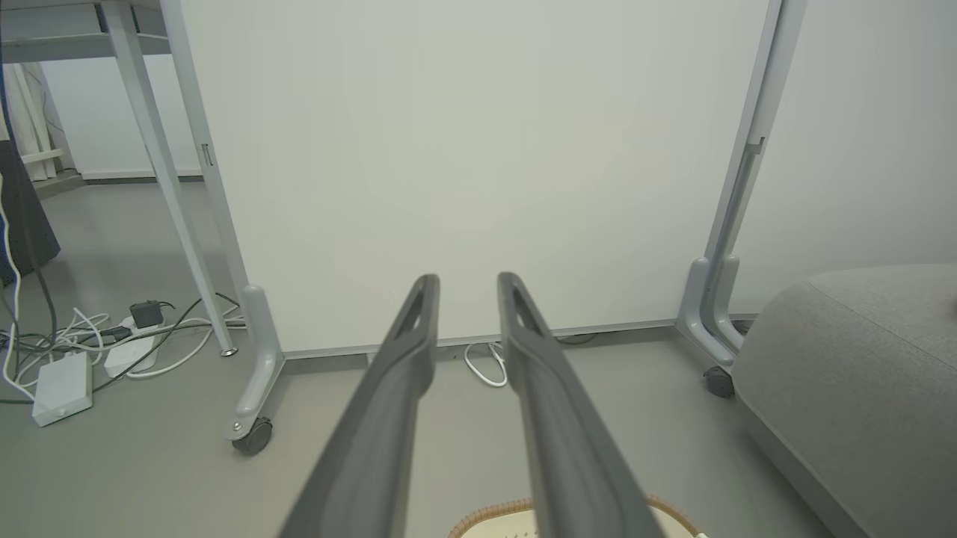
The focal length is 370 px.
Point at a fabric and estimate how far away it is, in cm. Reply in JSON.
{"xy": [845, 367], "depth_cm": 43.7}
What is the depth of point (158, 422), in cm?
70.0
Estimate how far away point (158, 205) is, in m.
2.06
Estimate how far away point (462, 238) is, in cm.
72.4
